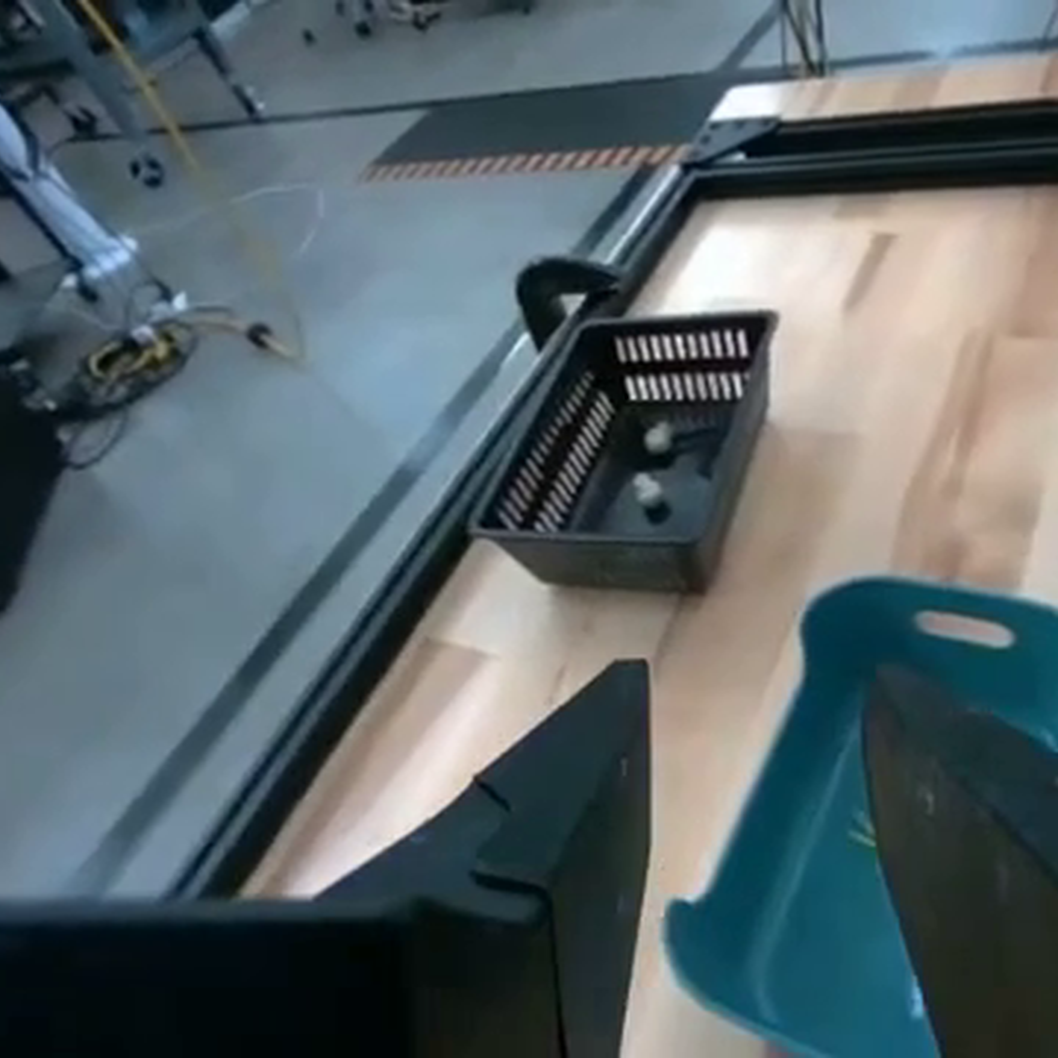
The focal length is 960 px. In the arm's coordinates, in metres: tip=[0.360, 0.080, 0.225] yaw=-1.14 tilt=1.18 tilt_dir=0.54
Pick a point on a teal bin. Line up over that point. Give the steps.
Teal bin: at (821, 833)
Spot straight below the gripper: below the image
Error right in the image ≈ -0.016 m
Error up in the image ≈ 0.106 m
Image right, in the arm's axes = (cos(yaw), sin(yaw)) = (cos(-1.14), sin(-1.14)) = (0.418, -0.909)
Image up, in the arm's axes = (-sin(yaw), cos(yaw)) = (0.909, 0.418)
Move = error right × image right + error up × image up = -0.016 × (0.418, -0.909) + 0.106 × (0.909, 0.418) = (0.090, 0.059) m
Target = tip + move = (0.360, 0.080) + (0.090, 0.059) = (0.450, 0.139) m
Length of the move = √(0.090² + 0.059²) = 0.108 m
Lined up already (within 0.02 m)? 0.108 ≥ 0.02, so no
